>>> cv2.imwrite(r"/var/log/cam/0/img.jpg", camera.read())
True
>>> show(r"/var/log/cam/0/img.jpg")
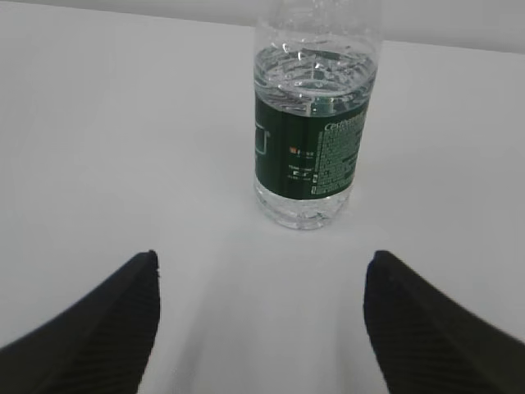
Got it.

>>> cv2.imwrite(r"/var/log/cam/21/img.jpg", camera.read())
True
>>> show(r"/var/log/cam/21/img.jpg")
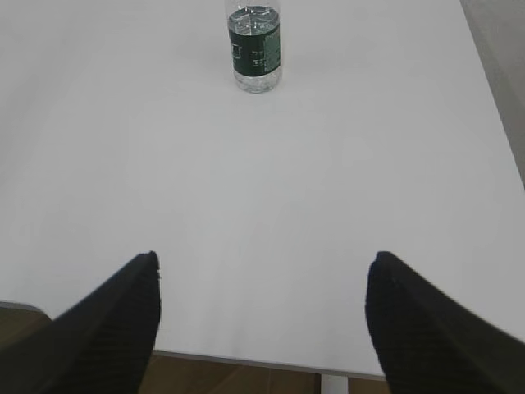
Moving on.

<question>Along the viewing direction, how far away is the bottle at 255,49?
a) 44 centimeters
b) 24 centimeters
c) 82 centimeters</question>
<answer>a) 44 centimeters</answer>
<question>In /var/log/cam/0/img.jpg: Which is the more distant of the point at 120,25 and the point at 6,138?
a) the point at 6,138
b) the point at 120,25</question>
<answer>b) the point at 120,25</answer>
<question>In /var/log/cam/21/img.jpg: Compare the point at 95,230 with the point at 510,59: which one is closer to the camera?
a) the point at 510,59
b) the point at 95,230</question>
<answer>b) the point at 95,230</answer>
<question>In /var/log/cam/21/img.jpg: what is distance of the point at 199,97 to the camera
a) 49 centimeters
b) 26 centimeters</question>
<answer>a) 49 centimeters</answer>
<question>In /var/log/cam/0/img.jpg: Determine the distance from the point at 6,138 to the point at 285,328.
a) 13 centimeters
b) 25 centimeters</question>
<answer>b) 25 centimeters</answer>
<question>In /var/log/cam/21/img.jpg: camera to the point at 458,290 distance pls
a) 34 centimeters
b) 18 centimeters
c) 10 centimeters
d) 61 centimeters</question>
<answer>a) 34 centimeters</answer>
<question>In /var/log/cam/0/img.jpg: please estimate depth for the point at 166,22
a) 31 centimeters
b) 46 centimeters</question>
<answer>b) 46 centimeters</answer>
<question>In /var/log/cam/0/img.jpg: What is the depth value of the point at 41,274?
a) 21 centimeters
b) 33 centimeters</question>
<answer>a) 21 centimeters</answer>
